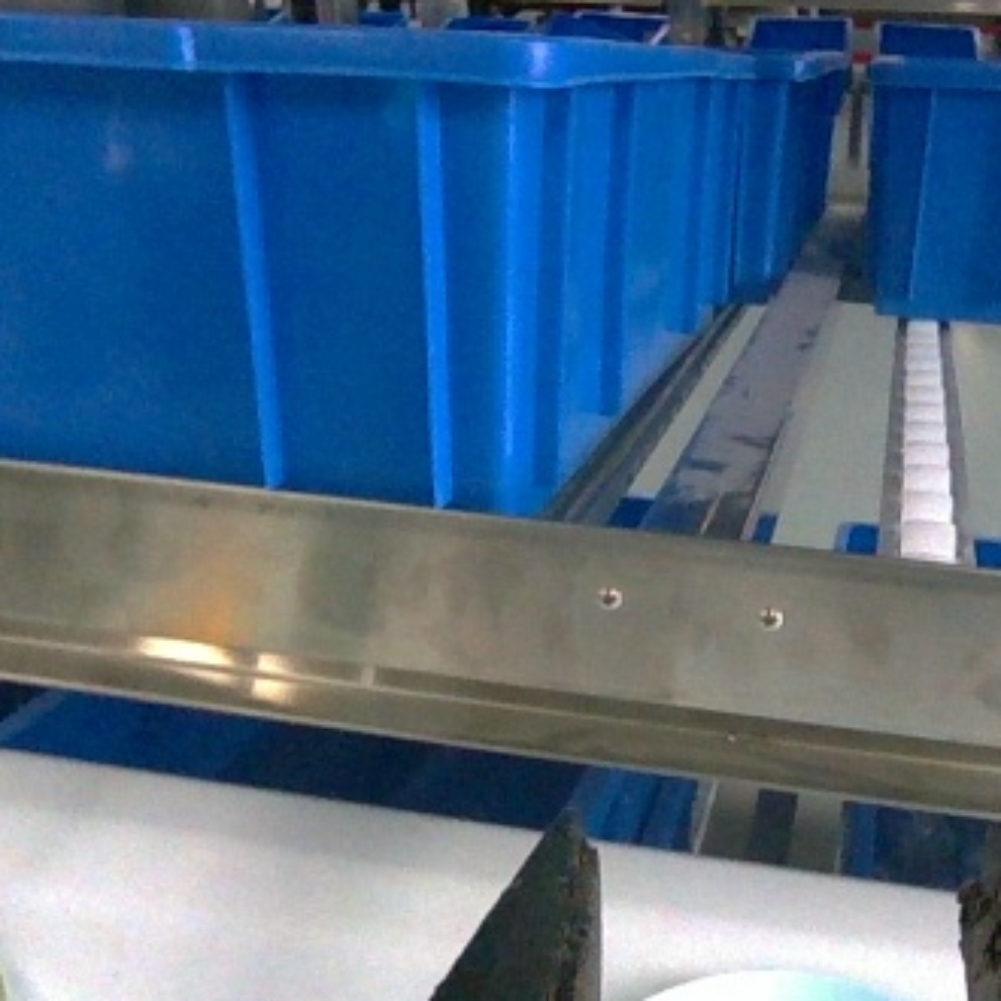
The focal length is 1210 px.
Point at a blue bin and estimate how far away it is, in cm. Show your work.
Pixel: (441, 353)
Edges: (192, 474), (214, 25)
Size in the image = sqrt((214 - 192)^2 + (474 - 25)^2) = 450 px
Actual size ≈ 15.7 cm
Distance = focal length * actual size / size in the image = 1210 * 15.7 / 450 = 42.2 cm
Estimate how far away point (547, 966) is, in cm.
7.7
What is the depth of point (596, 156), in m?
0.45
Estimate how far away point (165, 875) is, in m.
0.52
